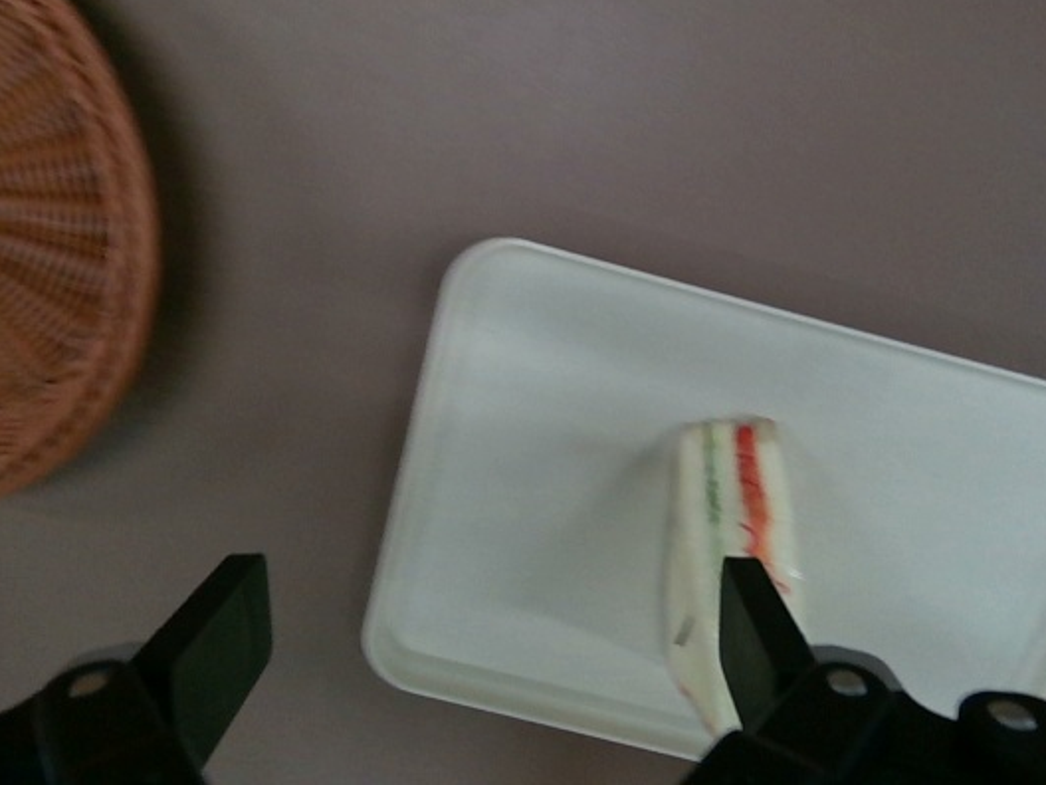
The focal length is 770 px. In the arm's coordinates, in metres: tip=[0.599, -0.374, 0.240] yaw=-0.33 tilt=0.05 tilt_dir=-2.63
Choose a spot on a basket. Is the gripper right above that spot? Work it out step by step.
Basket: at (18, 230)
Where the gripper would land: (545, 331)
Gap right in the picture ≈ -0.256 m
Gap up in the picture ≈ 0.054 m
Picture right, in the arm's axes = (cos(yaw), sin(yaw)) = (cos(-0.33), sin(-0.33)) = (0.946, -0.324)
Picture up, in the arm's axes = (-sin(yaw), cos(yaw)) = (0.324, 0.946)
Move = gap right * picture right + gap up * picture up = -0.256 * (0.946, -0.324) + 0.054 * (0.324, 0.946) = (-0.225, 0.134) m
Goal = tip + move = (0.599, -0.374) + (-0.225, 0.134) = (0.374, -0.240) m
Distance to move = sqrt((-0.225)^2 + 0.134^2) = 0.262 m
Lined up (within 0.02 m)? 0.262 >= 0.02, so no
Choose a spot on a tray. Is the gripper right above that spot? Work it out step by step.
Tray: at (553, 488)
Where the gripper would land: (545, 331)
Gap right in the picture ≈ 0.004 m
Gap up in the picture ≈ -0.088 m
Picture right, in the arm's axes = (cos(yaw), sin(yaw)) = (cos(-0.33), sin(-0.33)) = (0.946, -0.324)
Picture up, in the arm's axes = (-sin(yaw), cos(yaw)) = (0.324, 0.946)
Move = gap right * picture right + gap up * picture up = 0.004 * (0.946, -0.324) + (-0.088) * (0.324, 0.946) = (-0.025, -0.085) m
Goal = tip + move = (0.599, -0.374) + (-0.025, -0.085) = (0.574, -0.459) m
Distance to move = sqrt((-0.025)^2 + (-0.085)^2) = 0.089 m
Lined up (within 0.02 m)? 0.089 >= 0.02, so no
